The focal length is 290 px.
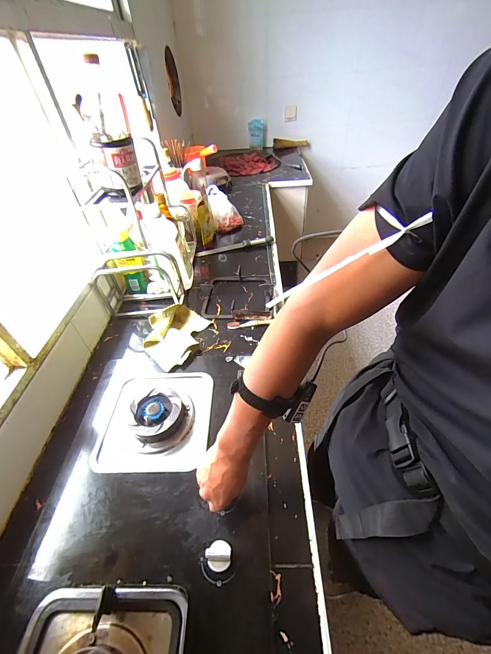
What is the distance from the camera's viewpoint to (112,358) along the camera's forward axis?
0.786 m

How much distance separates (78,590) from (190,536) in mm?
174

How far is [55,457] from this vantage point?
612 mm

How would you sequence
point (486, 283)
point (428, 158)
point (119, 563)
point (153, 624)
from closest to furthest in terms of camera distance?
1. point (486, 283)
2. point (428, 158)
3. point (153, 624)
4. point (119, 563)

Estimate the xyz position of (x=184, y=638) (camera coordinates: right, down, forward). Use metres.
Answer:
(-0.083, 0.420, 0.393)

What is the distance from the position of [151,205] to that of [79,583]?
0.974 meters

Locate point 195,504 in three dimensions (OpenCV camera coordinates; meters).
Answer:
(-0.087, 0.314, 0.515)

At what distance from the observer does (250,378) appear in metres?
0.376

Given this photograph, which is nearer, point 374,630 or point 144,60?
point 374,630

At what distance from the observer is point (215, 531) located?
1.588ft

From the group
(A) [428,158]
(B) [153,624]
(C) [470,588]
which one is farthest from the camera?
(B) [153,624]

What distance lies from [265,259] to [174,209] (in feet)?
1.308

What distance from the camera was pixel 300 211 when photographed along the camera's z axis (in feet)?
6.009

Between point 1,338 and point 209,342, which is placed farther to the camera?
point 209,342

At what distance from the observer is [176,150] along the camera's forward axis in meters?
1.419

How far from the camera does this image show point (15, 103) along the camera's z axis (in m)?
0.652

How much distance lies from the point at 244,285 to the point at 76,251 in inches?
20.30

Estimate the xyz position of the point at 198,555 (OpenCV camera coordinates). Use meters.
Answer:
(-0.075, 0.363, 0.463)

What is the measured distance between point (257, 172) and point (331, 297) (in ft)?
5.956

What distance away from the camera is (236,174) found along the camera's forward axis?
1817 millimetres

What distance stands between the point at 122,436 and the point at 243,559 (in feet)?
1.081

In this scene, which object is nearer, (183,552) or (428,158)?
(428,158)

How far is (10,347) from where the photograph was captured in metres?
0.553
